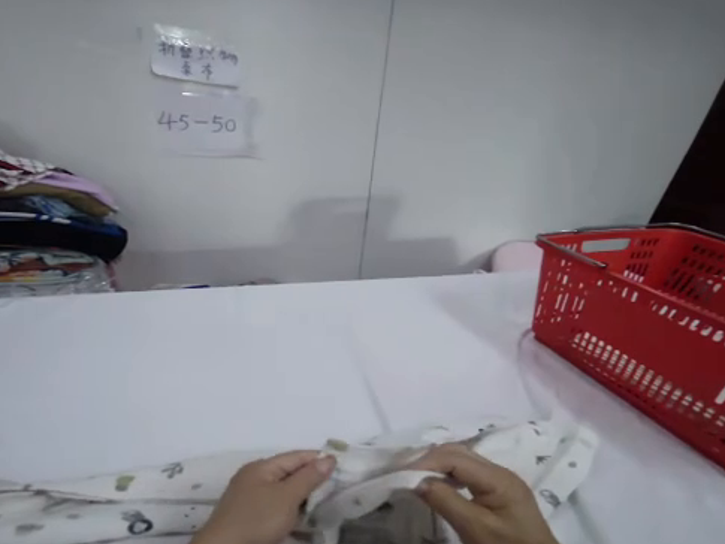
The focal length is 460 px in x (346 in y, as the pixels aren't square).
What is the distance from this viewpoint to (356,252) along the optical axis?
1701mm

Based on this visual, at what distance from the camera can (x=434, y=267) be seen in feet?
6.46

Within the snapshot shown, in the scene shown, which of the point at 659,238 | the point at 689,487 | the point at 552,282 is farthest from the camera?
the point at 659,238

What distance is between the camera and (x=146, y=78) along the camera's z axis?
1.11 metres

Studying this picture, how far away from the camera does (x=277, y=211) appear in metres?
1.45

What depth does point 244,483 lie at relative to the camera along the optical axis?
1.060 ft

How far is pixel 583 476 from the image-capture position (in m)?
0.52

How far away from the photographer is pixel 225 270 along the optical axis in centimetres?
152.0

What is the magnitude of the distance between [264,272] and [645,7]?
164.6 centimetres

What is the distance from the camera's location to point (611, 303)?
0.67m

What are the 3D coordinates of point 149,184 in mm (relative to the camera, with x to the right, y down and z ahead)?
(-575, -312, 1230)

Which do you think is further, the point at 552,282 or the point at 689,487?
the point at 552,282

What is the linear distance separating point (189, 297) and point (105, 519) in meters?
0.54

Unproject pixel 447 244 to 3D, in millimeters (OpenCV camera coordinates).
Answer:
(335, -144, 1912)

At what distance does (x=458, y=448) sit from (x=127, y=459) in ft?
1.17

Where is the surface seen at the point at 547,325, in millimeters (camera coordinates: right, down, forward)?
(305, 120, 788)

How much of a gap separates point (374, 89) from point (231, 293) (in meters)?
0.95

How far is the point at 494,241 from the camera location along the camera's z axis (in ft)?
6.50

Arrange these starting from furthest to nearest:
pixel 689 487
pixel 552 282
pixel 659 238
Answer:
pixel 659 238
pixel 552 282
pixel 689 487

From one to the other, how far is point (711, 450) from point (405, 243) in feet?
4.37

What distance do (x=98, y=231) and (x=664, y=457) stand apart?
1100 millimetres
